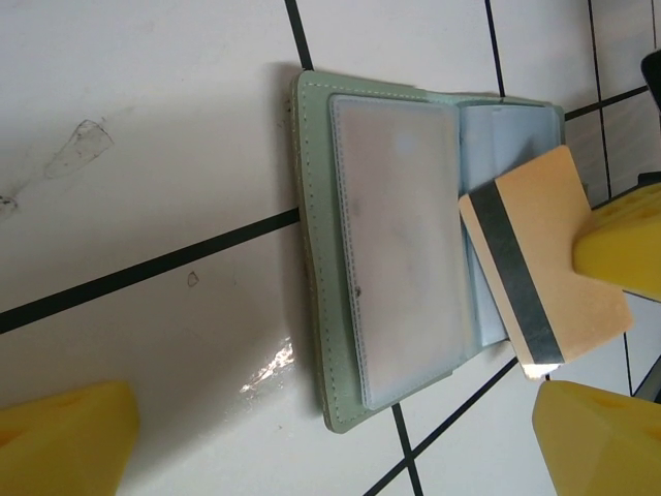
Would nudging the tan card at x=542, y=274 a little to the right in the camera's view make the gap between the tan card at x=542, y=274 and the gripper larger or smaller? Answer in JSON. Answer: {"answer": "larger"}
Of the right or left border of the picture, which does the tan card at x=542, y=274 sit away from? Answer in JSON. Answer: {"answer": "left"}
